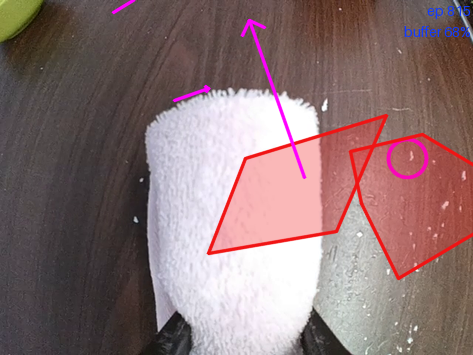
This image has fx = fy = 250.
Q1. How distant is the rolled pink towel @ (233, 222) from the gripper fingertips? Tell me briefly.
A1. Close to 4.9cm.

